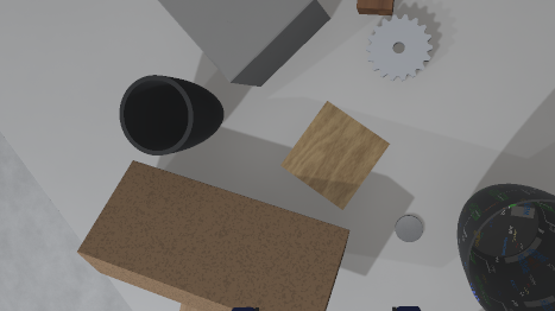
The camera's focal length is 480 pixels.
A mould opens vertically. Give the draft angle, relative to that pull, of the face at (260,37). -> 90°.
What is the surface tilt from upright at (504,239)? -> 90°.
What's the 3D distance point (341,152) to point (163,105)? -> 12.8 centimetres.
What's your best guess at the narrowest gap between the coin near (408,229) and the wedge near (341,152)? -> 3.6 centimetres.
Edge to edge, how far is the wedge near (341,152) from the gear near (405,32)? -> 3.4 centimetres.
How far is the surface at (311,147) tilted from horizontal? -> 15°.
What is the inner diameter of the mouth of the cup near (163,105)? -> 4.2 centimetres.
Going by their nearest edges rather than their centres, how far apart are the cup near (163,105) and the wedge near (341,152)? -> 5.1 centimetres.
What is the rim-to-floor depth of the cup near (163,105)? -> 7.4 centimetres.
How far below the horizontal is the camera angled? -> 75°.
